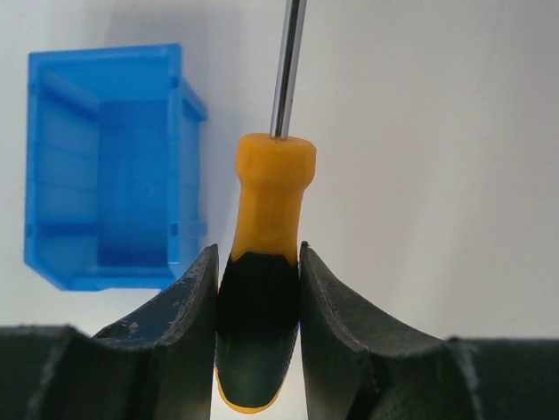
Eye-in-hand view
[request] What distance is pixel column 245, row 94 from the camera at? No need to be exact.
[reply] 456 mm.
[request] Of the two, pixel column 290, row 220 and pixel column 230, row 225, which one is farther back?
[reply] Pixel column 230, row 225.
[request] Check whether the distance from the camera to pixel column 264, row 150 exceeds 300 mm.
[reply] No.
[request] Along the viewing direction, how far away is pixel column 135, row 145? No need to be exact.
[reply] 458 mm.
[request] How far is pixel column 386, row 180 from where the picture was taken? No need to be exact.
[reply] 443 mm.
